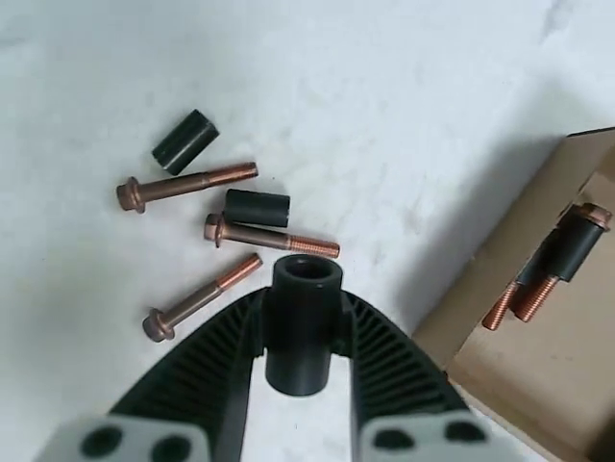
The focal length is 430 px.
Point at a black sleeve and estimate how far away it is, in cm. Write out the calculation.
Location: (306, 332)
Edge pixels: (306, 254), (306, 396)
Apparent size = 396 - 254 = 142 px
Real size ~ 4.2 cm
Depth = focal length * real size / apparent size = 430 * 4.2 / 142 = 12.7 cm
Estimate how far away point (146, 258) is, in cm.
24.2
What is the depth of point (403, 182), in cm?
24.0
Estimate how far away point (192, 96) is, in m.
0.23
